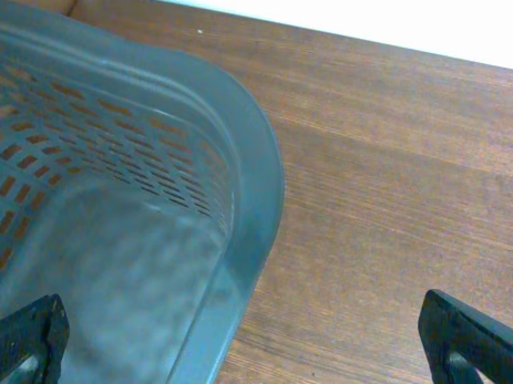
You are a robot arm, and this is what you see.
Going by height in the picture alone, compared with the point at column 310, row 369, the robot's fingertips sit higher.
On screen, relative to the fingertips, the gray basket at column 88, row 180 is higher.
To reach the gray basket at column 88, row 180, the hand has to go left.
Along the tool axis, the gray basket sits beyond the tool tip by 31.0 centimeters.
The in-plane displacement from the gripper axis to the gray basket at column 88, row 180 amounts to 18.6 centimeters to the left and 10.8 centimeters down.
